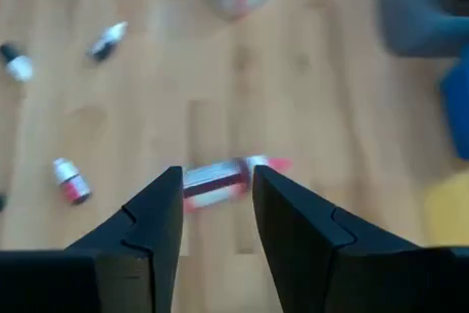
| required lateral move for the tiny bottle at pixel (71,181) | left |
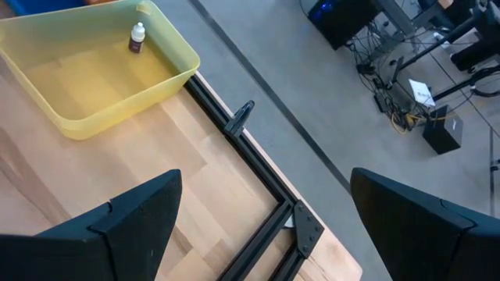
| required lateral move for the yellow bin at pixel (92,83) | left |
